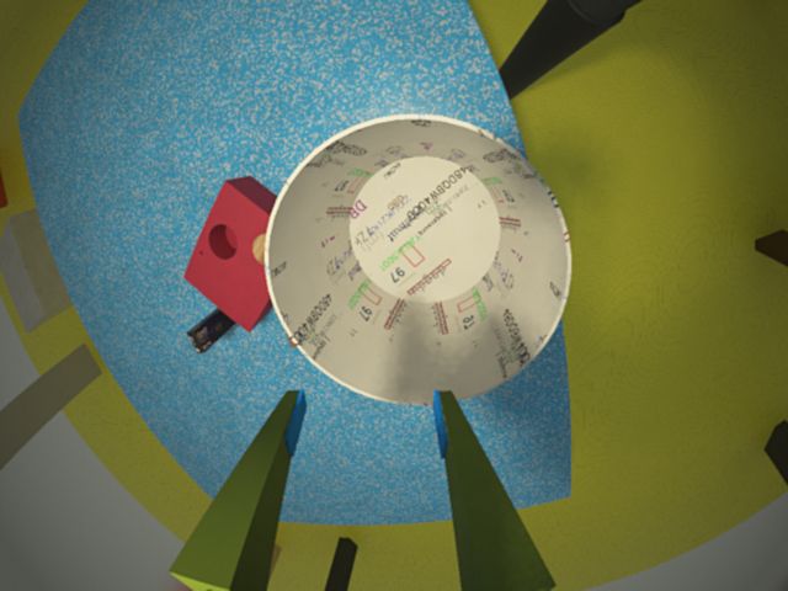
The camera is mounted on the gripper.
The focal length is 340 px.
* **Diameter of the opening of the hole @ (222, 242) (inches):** 1.9
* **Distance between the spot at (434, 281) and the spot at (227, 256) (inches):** 11.0
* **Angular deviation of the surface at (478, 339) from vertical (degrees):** 9
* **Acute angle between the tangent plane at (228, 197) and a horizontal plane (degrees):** 0
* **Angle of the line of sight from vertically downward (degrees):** 25
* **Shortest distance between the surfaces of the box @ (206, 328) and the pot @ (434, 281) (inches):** 7.6
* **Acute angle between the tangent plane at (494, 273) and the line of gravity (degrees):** 13
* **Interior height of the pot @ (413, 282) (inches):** 6.7
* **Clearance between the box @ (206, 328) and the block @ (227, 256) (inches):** 0.7
